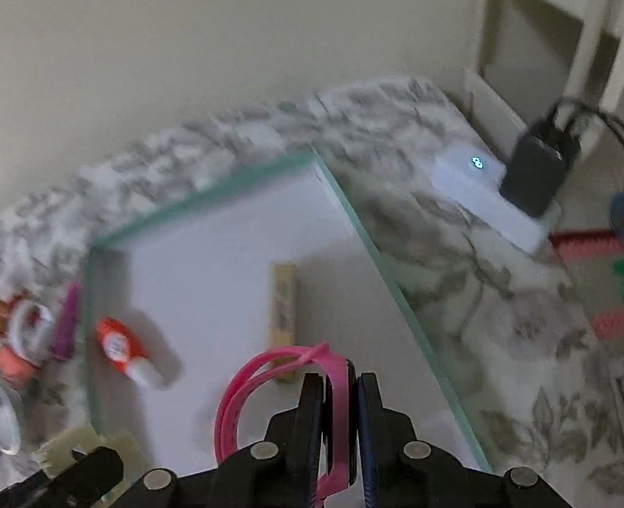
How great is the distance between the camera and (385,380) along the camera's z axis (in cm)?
20.8

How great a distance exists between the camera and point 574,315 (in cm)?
21.2

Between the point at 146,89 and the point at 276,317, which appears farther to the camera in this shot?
the point at 146,89

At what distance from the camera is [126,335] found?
233mm

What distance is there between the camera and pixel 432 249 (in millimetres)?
262

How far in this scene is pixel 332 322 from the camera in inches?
9.28

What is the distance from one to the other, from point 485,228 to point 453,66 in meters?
0.31

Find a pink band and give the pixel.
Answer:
[273,392]

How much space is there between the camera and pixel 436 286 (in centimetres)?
24.4

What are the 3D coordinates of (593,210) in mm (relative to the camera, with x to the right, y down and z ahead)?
(286, -54, 271)

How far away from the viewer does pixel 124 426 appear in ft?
0.68

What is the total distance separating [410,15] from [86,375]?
51.7 centimetres

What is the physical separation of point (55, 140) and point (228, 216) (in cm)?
34.3

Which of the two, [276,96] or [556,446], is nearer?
[556,446]

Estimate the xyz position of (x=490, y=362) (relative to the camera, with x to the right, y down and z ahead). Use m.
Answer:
(0.121, 0.071, 0.206)

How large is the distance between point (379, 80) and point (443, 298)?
316 mm

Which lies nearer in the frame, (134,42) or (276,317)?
(276,317)

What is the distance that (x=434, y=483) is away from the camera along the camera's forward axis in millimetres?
59
